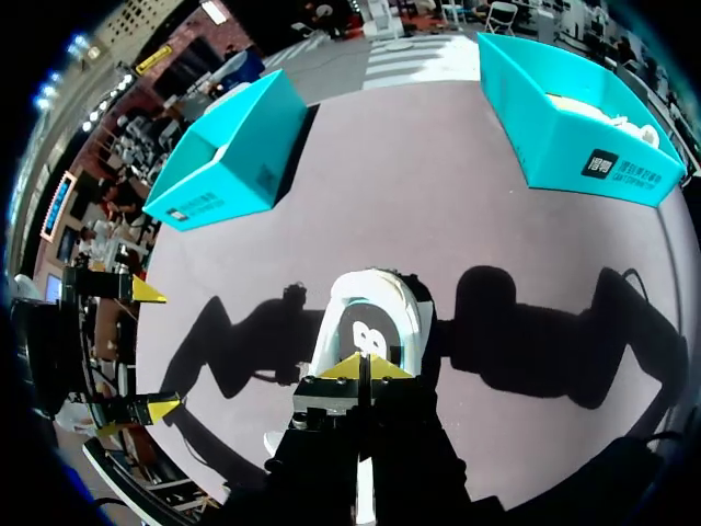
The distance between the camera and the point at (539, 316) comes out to 205 millimetres.
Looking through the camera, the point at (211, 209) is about 368 millimetres away.
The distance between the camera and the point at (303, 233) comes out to 331 millimetres.
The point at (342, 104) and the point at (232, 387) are 600 millimetres apart.
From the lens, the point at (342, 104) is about 426 millimetres away.
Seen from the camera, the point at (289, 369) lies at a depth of 272 millimetres.
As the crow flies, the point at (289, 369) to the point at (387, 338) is 170 millimetres.
